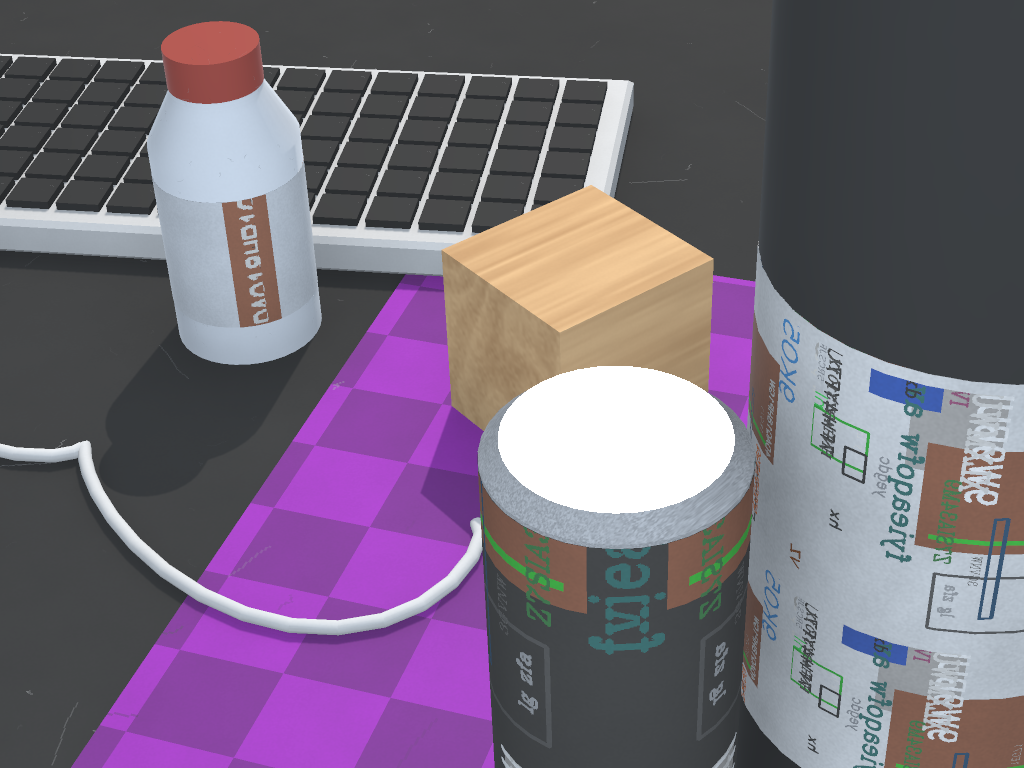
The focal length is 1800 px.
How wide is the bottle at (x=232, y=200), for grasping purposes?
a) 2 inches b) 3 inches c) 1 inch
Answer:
a)
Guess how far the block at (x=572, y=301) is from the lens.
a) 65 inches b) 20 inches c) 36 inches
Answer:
b)
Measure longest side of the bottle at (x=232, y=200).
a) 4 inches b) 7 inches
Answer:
a)
